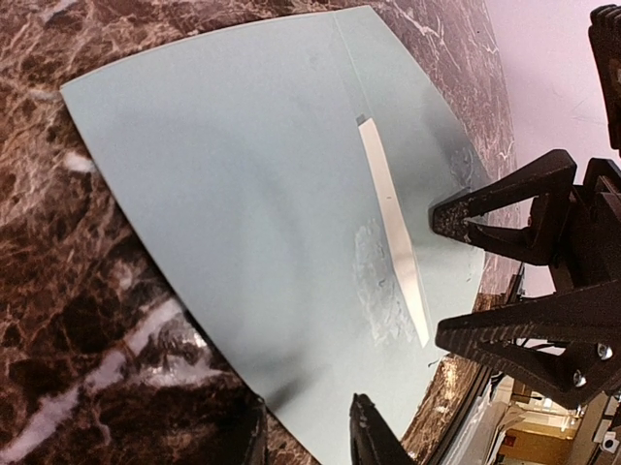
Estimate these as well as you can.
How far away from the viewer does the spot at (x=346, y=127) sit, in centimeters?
11.9 cm

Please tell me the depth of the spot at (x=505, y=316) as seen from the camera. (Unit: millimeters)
95 mm

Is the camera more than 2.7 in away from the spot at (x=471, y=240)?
Yes

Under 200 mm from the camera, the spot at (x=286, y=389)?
Yes

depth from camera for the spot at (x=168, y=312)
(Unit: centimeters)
7.4 cm

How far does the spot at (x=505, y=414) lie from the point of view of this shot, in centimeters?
63.0 cm

